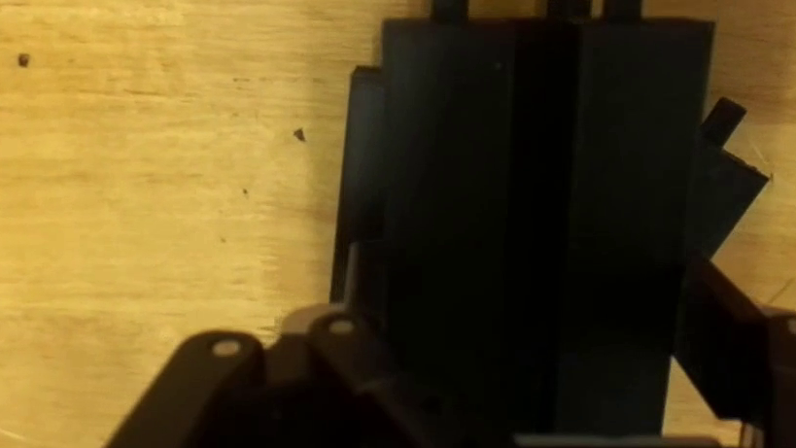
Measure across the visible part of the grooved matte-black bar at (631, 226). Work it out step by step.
Real size ≈ 2.5 cm
Endpoints: (569, 222), (685, 230)
Apparent size = sqrt((685 - 569)^2 + (230 - 222)^2) = 116 px
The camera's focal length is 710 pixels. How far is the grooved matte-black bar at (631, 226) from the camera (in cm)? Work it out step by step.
Depth = focal length * real size / apparent size = 710 * 2.5 / 116 = 15.3 cm
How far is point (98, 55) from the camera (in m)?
0.232
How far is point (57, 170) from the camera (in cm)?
24.4
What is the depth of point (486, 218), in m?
0.148
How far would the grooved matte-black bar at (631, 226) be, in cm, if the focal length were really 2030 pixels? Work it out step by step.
Depth = focal length * real size / apparent size = 2030 * 2.5 / 116 = 43.8 cm
